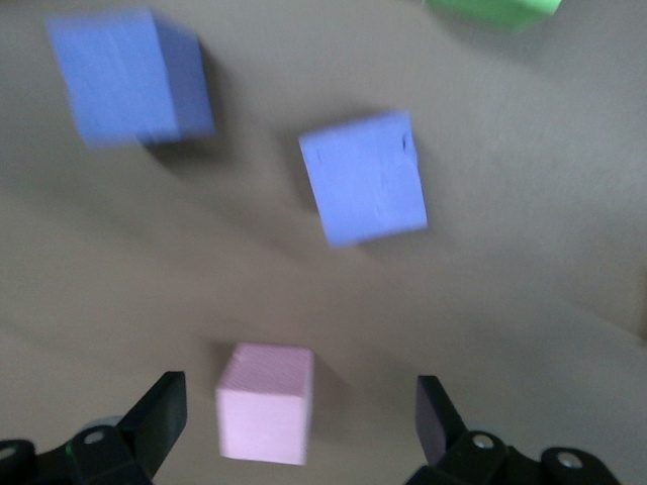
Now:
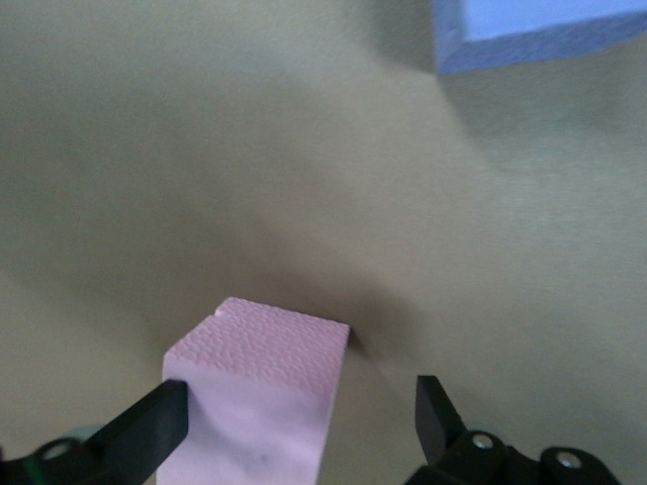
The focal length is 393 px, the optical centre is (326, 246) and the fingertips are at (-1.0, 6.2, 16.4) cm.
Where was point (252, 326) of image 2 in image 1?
[256, 363]
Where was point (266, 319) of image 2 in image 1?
[265, 356]
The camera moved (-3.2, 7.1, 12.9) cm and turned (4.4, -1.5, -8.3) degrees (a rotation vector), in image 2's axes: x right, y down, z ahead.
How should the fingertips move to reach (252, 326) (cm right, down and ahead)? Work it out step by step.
In image 1: (256, 363)
Lens distortion: small
With the camera's turn undone = (256, 363) rotated by (-4.4, 1.5, 8.3) degrees = (246, 385)
Parallax in y = 385 - 326 = 59 px
Pixels from centre = 385 - 246 = 139 px
Depth = (focal length · move down - pixels from centre · move ahead) / parallax = (393 · 7.1 - 139 · 12.9) / 59 = (2790.3 - 1793.1) / 59 = 997.2 / 59 = 16.9 cm
Right of the camera = (x - centre x) · depth / focal length = (252 - 326) · 16.9 / 393 = -3.2 cm
Down from the camera = (y - centre y) · depth / focal length = (326 - 246) · 16.9 / 393 = 3.4 cm
Offset = (right, down, depth) - fingertips = (-3.2, 3.4, 16.9) - (-1.0, 6.2, 16.4) = (-2.2, -2.8, 0.5) cm
Between the fingers? no
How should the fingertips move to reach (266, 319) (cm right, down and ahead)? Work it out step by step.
In image 1: (265, 356)
Lens distortion: small
With the camera's turn undone = (265, 356) rotated by (-4.4, 1.5, 8.3) degrees = (256, 379)
Parallax in y = 379 - 319 = 60 px
Pixels from centre = 379 - 246 = 133 px
Depth = (focal length · move down - pixels from centre · move ahead) / parallax = (393 · 7.1 - 133 · 12.9) / 60 = (2790.3 - 1715.7) / 60 = 1074.6 / 60 = 17.9 cm
Right of the camera = (x - centre x) · depth / focal length = (266 - 326) · 17.9 / 393 = -2.7 cm
Down from the camera = (y - centre y) · depth / focal length = (319 - 246) · 17.9 / 393 = 3.3 cm
Offset = (right, down, depth) - fingertips = (-2.7, 3.3, 17.9) - (-1.0, 6.2, 16.4) = (-1.7, -2.9, 1.5) cm
Between the fingers? no
